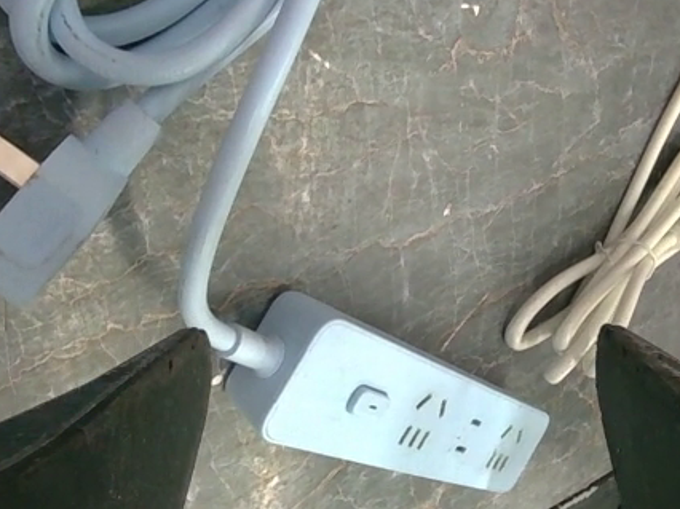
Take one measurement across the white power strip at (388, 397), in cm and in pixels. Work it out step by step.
Real span: about 4.4 cm
Endpoints: (357, 462), (412, 349)
Apparent span = sqrt((412 - 357)^2 + (462 - 349)^2) = 126 px
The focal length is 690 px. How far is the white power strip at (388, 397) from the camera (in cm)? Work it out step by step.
Depth = focal length * real span / apparent span = 690 * 4.4 / 126 = 24.1 cm
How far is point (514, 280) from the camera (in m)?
0.318
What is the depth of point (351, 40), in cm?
20.9
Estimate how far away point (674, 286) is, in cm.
45.3
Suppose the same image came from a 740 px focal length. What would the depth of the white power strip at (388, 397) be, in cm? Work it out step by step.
Depth = focal length * real span / apparent span = 740 * 4.4 / 126 = 25.8 cm
